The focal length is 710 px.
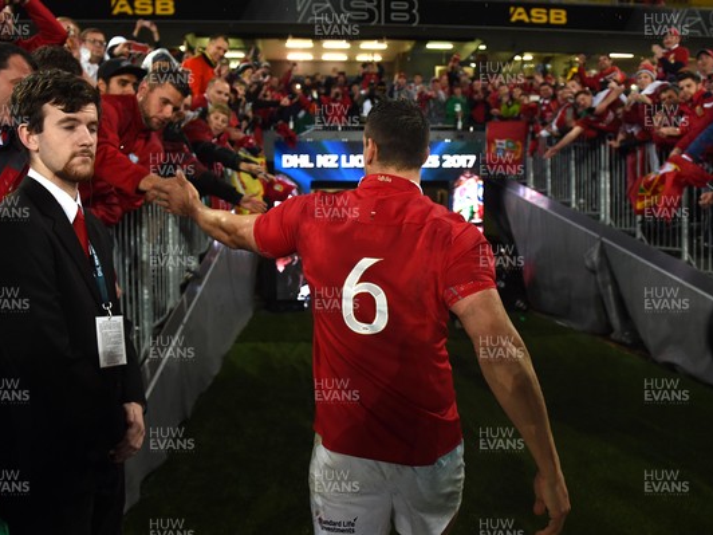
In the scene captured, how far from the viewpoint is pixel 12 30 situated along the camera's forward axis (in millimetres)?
5194

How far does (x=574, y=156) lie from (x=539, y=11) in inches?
621

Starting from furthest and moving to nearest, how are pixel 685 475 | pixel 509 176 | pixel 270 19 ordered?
pixel 270 19 → pixel 509 176 → pixel 685 475

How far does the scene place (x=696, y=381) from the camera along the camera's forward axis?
8.08 metres

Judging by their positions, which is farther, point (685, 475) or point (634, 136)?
point (634, 136)

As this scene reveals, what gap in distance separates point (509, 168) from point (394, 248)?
1143cm

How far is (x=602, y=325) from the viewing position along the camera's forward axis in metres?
10.3

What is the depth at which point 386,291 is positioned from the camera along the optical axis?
7.92ft

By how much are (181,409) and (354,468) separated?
437 centimetres

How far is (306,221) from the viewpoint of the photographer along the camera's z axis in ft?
8.49

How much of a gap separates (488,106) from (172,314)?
452 inches

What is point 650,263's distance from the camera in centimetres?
887

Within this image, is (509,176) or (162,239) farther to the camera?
(509,176)

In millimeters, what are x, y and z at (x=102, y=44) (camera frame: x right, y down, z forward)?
(-2704, -2368, 7535)

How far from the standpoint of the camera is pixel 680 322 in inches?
328

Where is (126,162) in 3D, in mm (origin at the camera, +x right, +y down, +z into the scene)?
(-1312, -597, 4042)

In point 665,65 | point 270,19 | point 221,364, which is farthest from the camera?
point 270,19

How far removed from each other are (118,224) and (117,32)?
2024 cm

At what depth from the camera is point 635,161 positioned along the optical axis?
962 centimetres

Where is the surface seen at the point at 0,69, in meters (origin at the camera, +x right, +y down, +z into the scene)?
(-1.64, -0.92, 3.26)

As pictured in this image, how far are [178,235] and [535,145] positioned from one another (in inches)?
320

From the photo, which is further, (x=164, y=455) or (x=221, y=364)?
(x=221, y=364)

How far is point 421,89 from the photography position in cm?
1791
